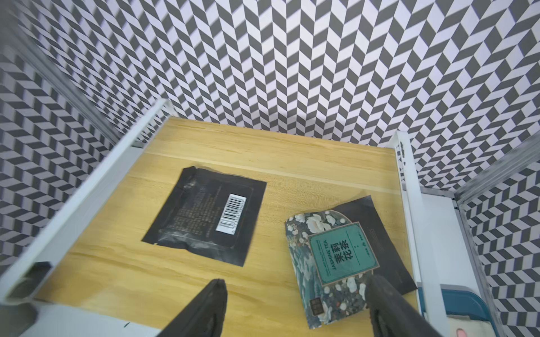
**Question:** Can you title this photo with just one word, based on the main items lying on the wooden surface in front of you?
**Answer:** Packets

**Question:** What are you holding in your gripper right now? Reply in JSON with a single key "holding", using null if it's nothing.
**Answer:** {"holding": null}

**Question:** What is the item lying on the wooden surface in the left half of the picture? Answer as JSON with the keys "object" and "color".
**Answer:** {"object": "flat packet with a white barcode label", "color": "black"}

**Question:** How wide is the black barcode tea bag seen at 204,215, for grasping purposes?
**Answer:** ~9.0 centimeters

